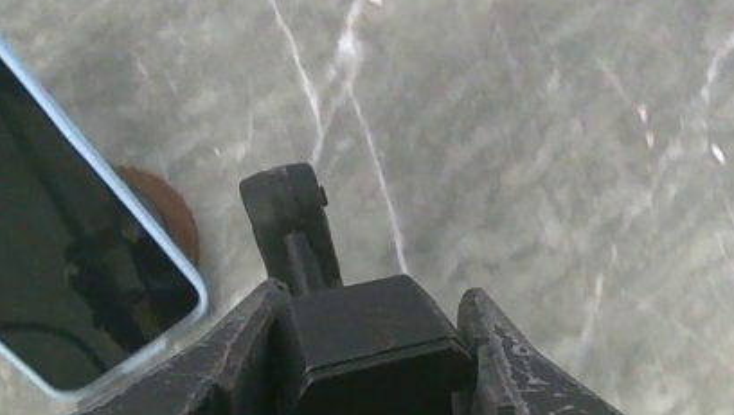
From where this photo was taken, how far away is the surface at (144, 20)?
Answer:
Maybe 41.6 centimeters.
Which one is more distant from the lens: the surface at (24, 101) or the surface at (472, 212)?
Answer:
the surface at (472, 212)
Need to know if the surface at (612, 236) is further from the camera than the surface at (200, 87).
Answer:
no
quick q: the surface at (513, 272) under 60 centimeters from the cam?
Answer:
yes
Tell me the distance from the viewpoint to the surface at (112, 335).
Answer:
32.1 centimeters or so.
